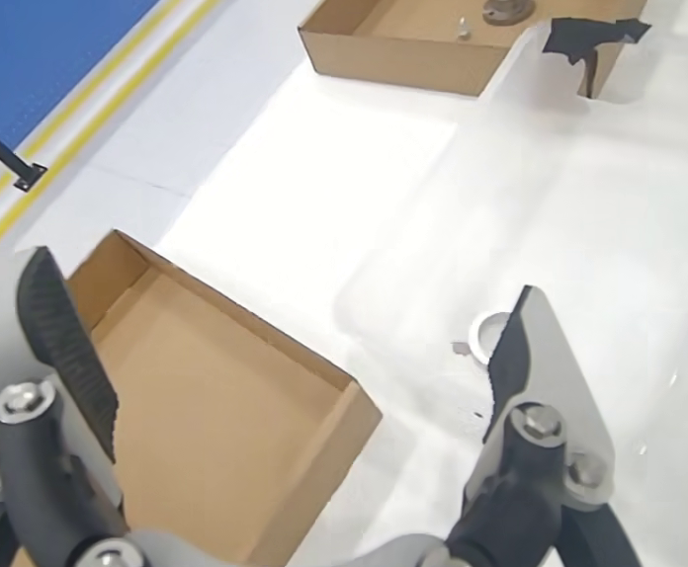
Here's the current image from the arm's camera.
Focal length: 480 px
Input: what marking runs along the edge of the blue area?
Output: yellow and white stripes
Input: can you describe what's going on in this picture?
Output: a two-fingered gripper is reaching over a white surface, with a shallow open cardboard box below it on the left. another cardboard box at the top has a couple of metal-looking items in it, and a white ring lies by the right finger. a blue area with striped edging fills the top left corner.
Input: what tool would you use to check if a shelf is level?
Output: a spirit level
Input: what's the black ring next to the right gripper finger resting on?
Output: the ring is white, and it's on a white surface
Input: Of the spot at (318, 30) and the spot at (121, 225), is the latter farther from the camera?
Output: yes
